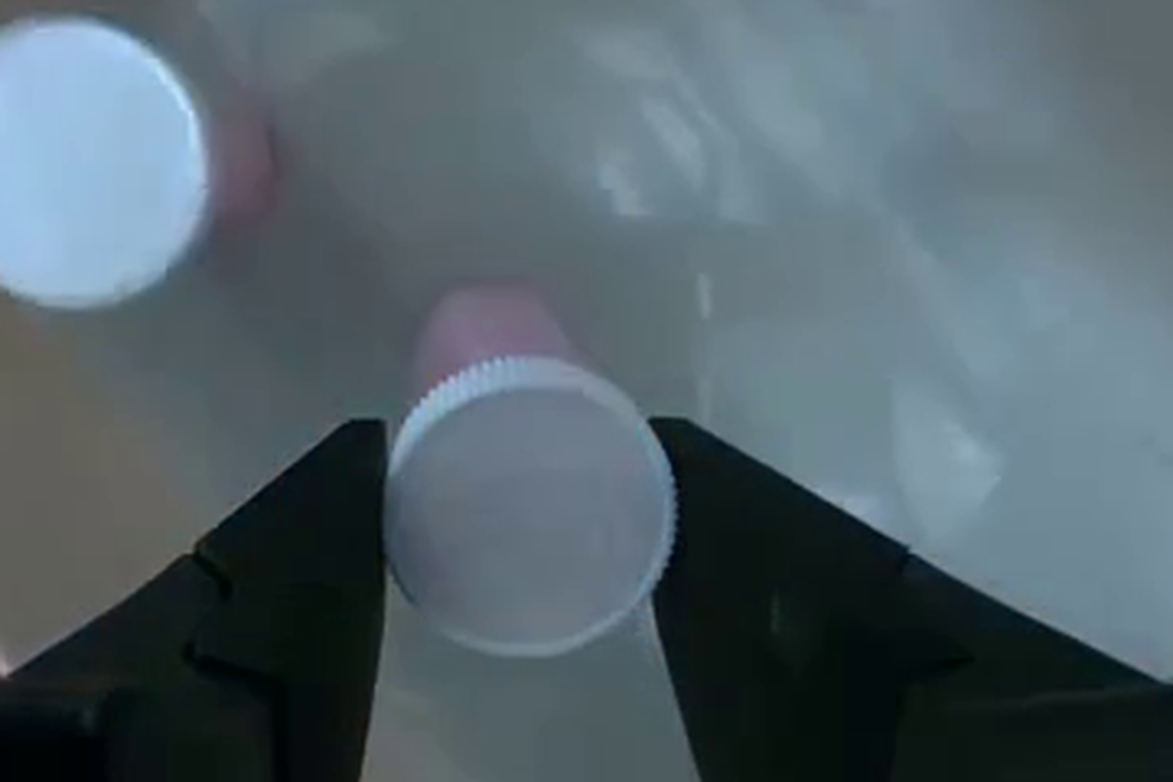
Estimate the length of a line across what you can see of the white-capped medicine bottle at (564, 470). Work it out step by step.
Physical span ≈ 2.3 cm
Opposite edges: (392, 470), (672, 470)
Span in the image = 672 - 392 = 280 px
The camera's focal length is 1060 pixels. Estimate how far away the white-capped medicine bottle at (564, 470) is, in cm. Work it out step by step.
Distance = focal length × physical span / span in the image = 1060 × 2.3 / 280 = 8.7 cm
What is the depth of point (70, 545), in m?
0.163
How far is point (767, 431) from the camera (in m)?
0.155
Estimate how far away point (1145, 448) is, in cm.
15.3
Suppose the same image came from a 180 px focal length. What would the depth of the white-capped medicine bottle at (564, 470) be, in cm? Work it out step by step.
Distance = focal length × physical span / span in the image = 180 × 2.3 / 280 = 1.5 cm
